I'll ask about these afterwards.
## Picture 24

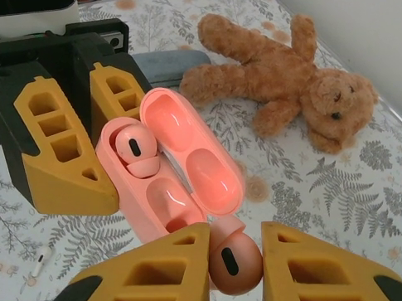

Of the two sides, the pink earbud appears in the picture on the left.
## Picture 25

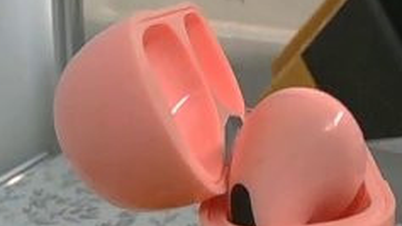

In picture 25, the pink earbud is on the right.
